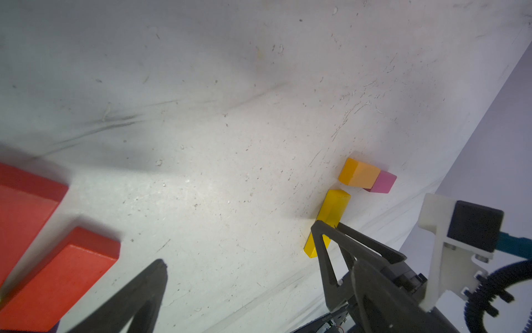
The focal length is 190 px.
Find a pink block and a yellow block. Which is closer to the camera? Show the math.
Pink block: at (385, 181), depth: about 26.9 cm
Yellow block: at (359, 175), depth: about 22.5 cm
Depths: 22.5 < 26.9
Closer to the camera: yellow block
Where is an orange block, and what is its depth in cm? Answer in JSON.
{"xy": [58, 282], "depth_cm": 10.7}
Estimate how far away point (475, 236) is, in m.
0.140
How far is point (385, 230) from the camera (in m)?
0.406
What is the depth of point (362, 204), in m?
0.296
